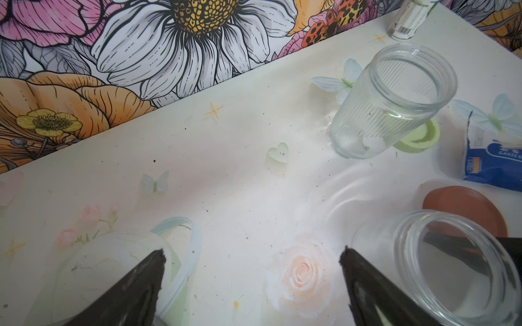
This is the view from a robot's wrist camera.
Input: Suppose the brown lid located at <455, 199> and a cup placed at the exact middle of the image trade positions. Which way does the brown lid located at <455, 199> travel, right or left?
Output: left
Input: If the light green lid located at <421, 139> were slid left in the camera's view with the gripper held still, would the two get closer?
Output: yes
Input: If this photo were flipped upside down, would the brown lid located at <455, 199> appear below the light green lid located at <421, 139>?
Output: no
